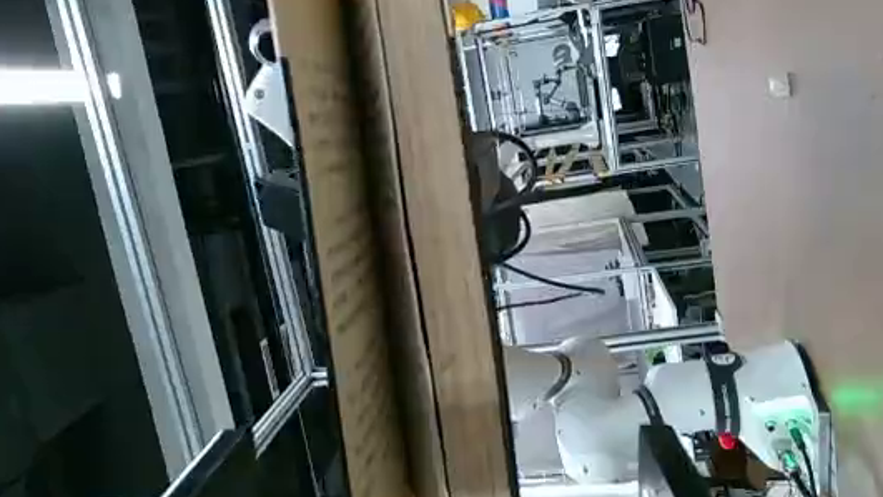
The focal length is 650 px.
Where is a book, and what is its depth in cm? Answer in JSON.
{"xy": [358, 4], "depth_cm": 20.8}
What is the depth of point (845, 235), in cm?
78.1
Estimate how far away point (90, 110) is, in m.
1.156
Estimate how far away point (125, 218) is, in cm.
119.4
